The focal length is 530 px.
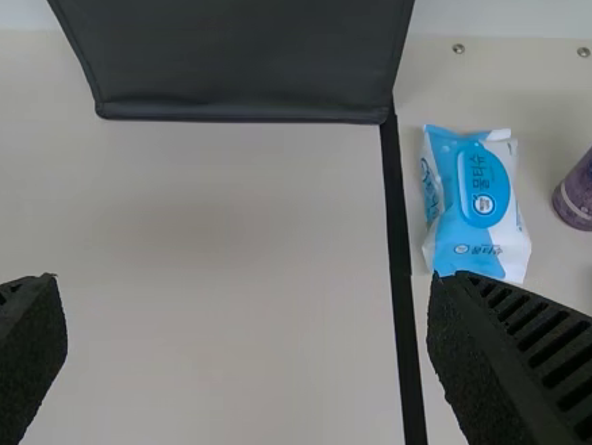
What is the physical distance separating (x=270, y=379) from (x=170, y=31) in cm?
30.0

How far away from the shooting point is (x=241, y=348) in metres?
0.435

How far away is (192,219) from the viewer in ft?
1.609

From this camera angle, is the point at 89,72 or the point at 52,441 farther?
the point at 89,72

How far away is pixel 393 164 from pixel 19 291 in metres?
0.461

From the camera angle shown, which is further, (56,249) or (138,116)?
(138,116)

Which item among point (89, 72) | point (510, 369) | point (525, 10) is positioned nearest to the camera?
point (510, 369)

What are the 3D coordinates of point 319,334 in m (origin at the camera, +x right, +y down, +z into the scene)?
(0.020, 0.095, 0.443)

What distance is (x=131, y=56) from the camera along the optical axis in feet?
1.566

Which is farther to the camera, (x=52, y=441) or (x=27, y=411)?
(x=52, y=441)

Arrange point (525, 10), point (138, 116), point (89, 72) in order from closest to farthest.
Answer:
point (89, 72) → point (138, 116) → point (525, 10)

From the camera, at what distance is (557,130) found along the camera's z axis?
559mm

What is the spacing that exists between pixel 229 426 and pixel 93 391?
0.112 meters

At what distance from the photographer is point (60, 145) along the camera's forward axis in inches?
20.66

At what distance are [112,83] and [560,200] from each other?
0.435 m

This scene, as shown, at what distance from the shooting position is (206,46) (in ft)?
1.534

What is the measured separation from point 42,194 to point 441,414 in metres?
0.407

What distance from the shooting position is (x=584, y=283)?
477mm

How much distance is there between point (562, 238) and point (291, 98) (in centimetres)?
29.0

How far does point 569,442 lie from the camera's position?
6.6cm

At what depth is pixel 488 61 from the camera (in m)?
0.602

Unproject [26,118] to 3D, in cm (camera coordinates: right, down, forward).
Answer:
(-27.5, -10.6, 54.0)

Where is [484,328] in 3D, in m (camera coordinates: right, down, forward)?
(0.032, 0.018, 0.091)
